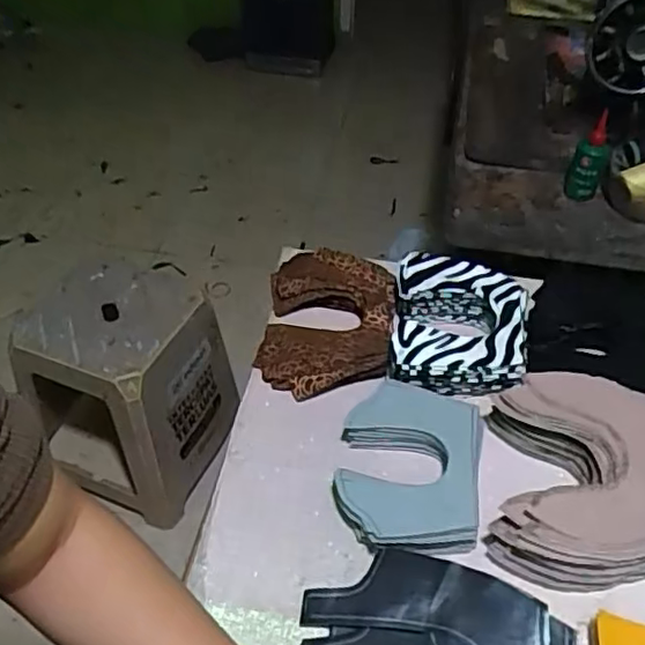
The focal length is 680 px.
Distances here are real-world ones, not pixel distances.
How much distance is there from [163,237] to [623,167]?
135.5 centimetres

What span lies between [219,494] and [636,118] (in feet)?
2.55

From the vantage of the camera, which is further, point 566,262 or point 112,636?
point 566,262

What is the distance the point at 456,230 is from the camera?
0.90 meters

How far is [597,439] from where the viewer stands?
1.910 ft

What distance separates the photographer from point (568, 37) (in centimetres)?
112.4

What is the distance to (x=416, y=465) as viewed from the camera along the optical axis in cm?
63.0

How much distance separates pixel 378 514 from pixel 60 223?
1.76 metres

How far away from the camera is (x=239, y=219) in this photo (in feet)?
6.92

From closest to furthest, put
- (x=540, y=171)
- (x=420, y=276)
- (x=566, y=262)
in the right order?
(x=420, y=276), (x=566, y=262), (x=540, y=171)

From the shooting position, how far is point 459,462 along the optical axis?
574 mm

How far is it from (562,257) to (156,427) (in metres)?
0.72

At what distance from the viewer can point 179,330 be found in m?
1.16

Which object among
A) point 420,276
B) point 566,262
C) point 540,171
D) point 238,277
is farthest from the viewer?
point 238,277

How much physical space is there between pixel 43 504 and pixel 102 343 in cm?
85.0

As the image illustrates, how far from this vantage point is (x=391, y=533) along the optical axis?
53.7cm

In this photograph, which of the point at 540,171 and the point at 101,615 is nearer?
the point at 101,615

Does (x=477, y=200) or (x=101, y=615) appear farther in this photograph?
(x=477, y=200)

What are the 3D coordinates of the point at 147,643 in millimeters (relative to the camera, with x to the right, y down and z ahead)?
(-93, 170, 359)

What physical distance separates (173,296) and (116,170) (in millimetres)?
1119

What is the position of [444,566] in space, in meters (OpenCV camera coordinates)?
(0.094, 0.189, 0.523)

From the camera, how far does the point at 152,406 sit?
1.16m

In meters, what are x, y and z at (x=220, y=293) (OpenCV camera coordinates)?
(-0.272, -0.078, 1.802)
